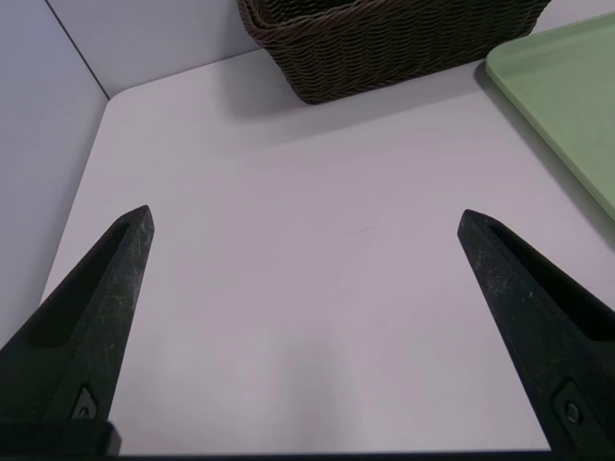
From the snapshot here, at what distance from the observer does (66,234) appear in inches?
15.46

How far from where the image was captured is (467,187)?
1.051 ft

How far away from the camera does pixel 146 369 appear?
0.915ft

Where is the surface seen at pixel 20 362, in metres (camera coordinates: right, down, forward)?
(-0.049, 0.022, 0.066)

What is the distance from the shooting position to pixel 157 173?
0.422 meters

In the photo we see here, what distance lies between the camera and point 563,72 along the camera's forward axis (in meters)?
0.374

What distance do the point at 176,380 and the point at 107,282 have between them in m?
0.209

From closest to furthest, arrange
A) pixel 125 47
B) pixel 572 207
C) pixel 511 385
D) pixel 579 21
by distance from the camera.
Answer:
1. pixel 511 385
2. pixel 572 207
3. pixel 579 21
4. pixel 125 47

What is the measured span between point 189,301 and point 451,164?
233mm

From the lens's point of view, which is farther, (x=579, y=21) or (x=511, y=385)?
(x=579, y=21)

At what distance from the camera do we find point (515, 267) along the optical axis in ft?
0.323

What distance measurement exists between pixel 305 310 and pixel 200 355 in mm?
78

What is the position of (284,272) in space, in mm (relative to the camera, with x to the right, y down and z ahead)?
(-17, 31, 307)

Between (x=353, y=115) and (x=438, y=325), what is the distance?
0.231m

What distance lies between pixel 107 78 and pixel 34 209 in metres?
0.251

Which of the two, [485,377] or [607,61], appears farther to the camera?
[607,61]

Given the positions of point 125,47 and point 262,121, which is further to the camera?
point 125,47

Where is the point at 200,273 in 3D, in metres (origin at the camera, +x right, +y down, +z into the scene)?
(-0.085, 0.034, 0.323)

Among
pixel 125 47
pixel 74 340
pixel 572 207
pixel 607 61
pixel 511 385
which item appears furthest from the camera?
pixel 125 47

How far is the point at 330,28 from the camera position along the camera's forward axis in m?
0.336

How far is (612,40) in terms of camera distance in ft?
1.268

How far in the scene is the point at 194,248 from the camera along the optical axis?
1.123 feet

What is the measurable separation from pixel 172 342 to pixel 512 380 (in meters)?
0.216
